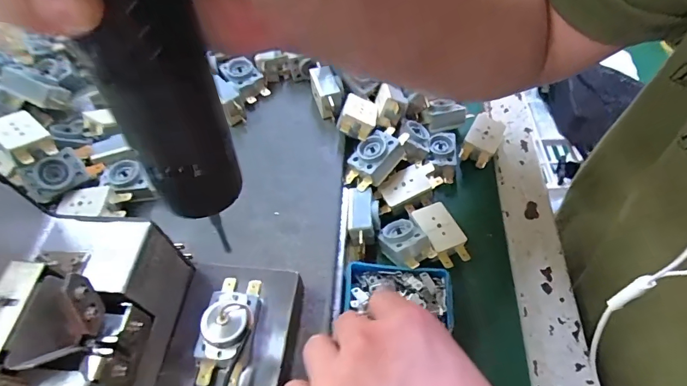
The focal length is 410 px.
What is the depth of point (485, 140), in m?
0.347
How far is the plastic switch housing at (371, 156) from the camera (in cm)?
32.7
